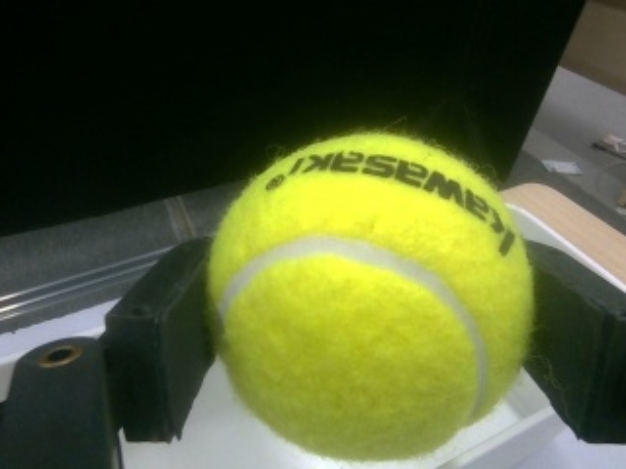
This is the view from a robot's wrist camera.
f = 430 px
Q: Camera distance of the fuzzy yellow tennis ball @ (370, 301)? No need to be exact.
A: approx. 2 inches
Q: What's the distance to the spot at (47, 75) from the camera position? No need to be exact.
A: approx. 36 inches
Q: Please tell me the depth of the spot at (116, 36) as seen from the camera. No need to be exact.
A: approx. 36 inches
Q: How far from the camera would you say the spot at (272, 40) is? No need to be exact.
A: approx. 41 inches
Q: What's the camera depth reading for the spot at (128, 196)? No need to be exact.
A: approx. 47 inches
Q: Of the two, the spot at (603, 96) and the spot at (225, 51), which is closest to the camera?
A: the spot at (225, 51)
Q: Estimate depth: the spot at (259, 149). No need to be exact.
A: approx. 49 inches
